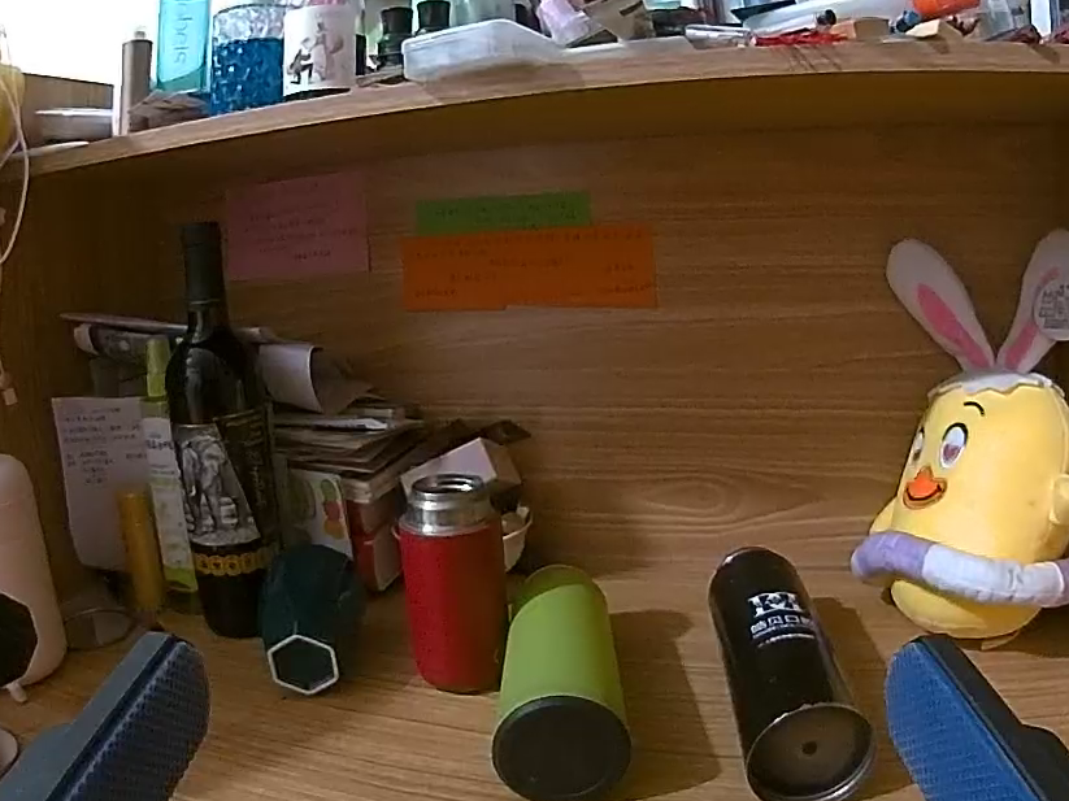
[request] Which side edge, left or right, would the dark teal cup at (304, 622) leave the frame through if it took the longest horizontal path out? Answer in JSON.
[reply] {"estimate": "right"}
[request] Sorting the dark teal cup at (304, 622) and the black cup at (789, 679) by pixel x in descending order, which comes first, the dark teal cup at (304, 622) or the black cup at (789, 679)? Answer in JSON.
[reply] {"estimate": "the black cup"}
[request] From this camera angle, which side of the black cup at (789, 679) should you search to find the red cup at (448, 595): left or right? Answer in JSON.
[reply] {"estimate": "left"}
